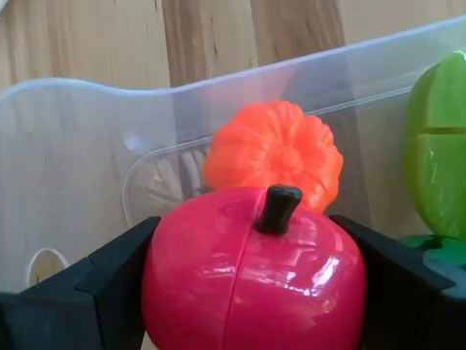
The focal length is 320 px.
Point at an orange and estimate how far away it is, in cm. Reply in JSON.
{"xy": [276, 155], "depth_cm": 11.0}
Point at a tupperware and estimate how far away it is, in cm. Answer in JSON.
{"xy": [48, 146], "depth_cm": 15.1}
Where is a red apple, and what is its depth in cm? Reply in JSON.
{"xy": [253, 277], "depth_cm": 6.7}
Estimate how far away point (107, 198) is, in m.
0.149
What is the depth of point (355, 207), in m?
0.148
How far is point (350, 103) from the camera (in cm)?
15.1
